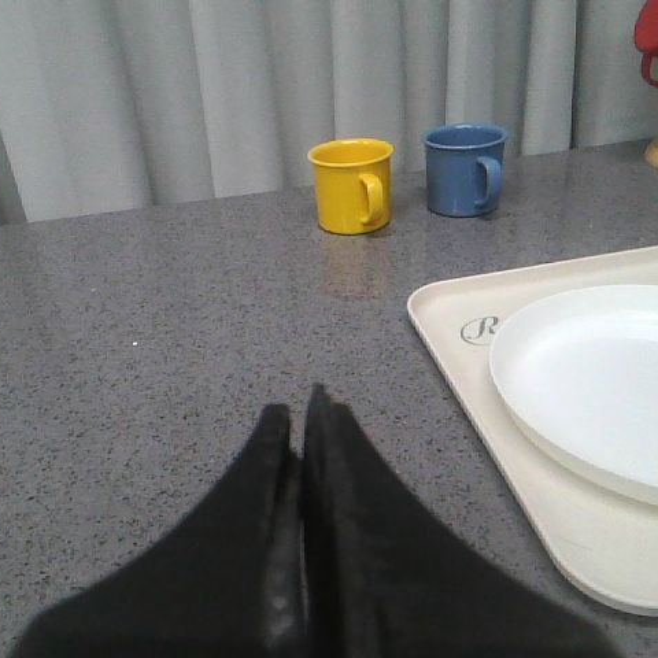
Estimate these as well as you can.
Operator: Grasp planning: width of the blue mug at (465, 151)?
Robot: The blue mug at (465, 151): about 7.0cm.
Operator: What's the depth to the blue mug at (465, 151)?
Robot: Depth: 58.4cm.
